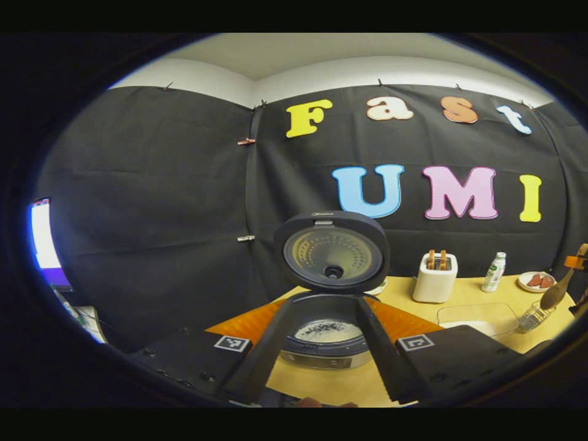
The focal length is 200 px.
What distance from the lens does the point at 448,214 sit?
26.12 inches

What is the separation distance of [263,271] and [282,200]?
521 millimetres

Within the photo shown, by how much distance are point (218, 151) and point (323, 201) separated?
0.68 metres

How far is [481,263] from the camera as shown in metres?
0.58

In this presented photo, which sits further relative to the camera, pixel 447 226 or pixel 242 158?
pixel 242 158

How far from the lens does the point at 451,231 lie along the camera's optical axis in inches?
26.11

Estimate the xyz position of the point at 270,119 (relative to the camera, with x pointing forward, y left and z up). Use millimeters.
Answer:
(1070, 171, 709)

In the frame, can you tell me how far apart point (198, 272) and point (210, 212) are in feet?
1.20

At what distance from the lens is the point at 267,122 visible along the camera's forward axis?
108.2cm

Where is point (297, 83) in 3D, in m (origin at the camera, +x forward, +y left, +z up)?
(0.976, 0.021, 1.005)

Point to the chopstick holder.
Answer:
(533, 316)

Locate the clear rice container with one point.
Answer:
(471, 315)

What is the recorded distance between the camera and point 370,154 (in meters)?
0.81

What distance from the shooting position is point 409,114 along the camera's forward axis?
2.198 feet

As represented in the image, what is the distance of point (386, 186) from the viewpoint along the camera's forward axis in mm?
793

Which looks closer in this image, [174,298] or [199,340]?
[199,340]

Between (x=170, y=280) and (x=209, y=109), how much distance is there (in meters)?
1.05

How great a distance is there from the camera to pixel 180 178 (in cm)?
84.1

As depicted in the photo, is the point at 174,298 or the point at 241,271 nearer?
the point at 174,298
